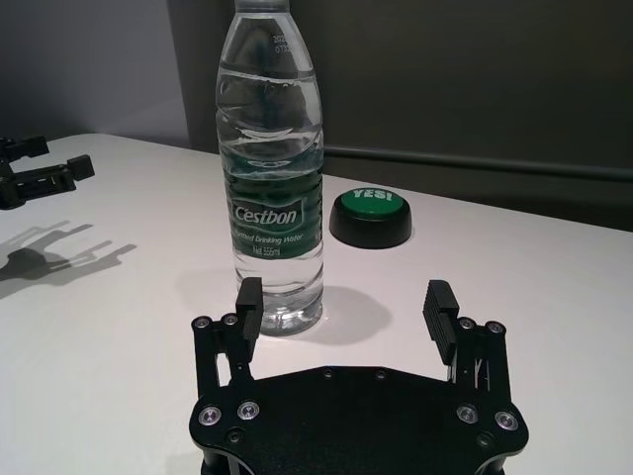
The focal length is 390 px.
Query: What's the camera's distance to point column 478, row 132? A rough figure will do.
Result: 89 cm.
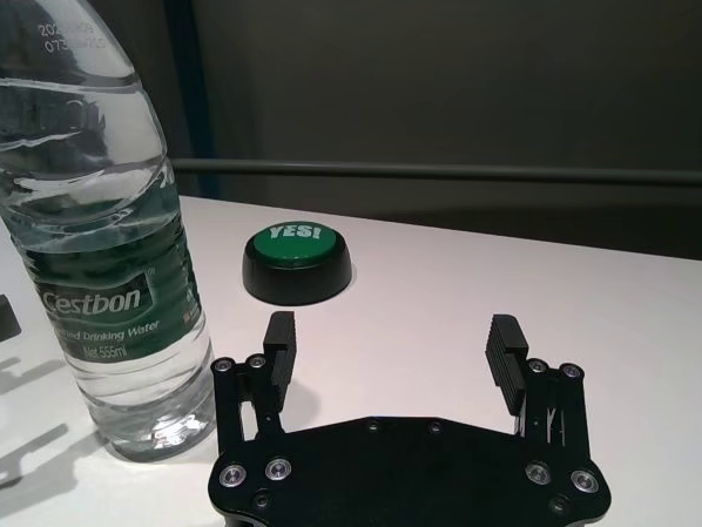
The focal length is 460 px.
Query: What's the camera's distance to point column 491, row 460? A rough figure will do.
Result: 10 cm.
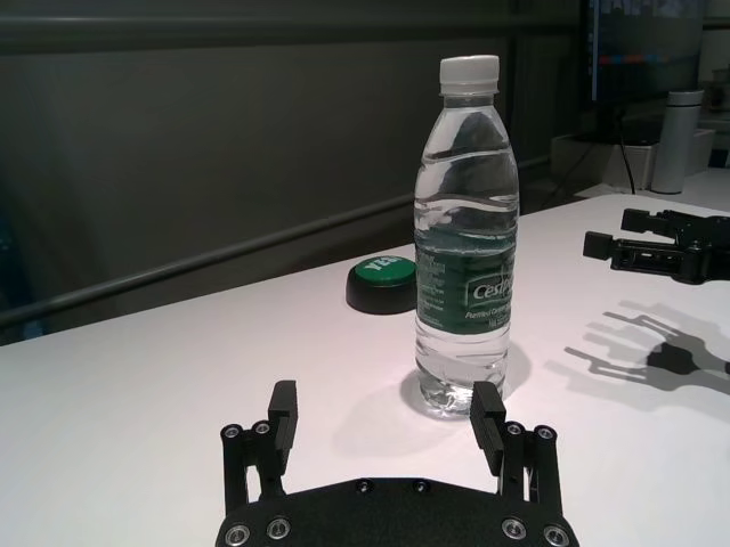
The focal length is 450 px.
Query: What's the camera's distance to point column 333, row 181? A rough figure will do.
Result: 109 cm.
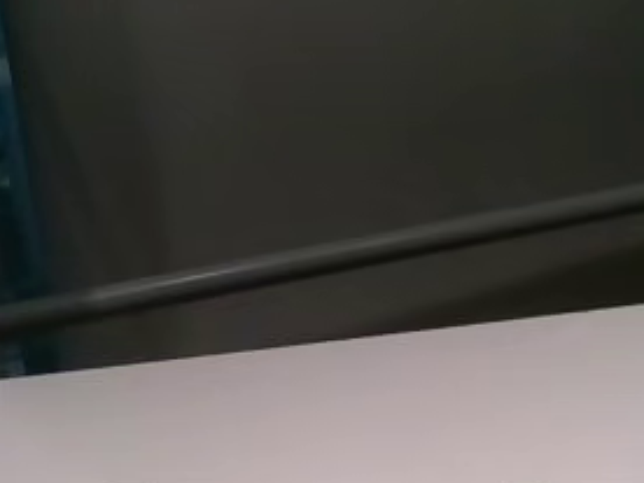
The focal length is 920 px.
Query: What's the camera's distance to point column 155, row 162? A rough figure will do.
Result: 85 cm.
